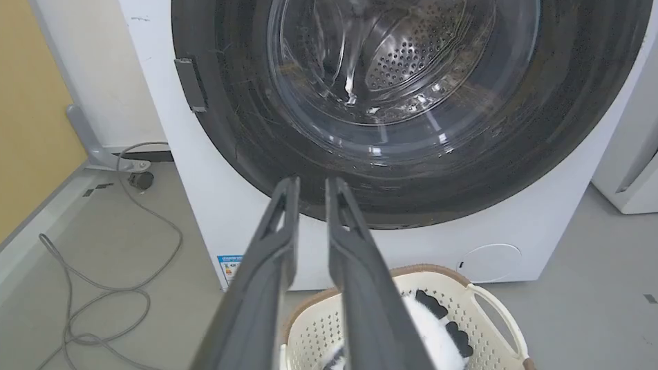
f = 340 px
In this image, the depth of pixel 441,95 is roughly 461 mm.
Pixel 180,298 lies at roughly 707 mm from the camera.
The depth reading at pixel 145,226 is 882 mm.
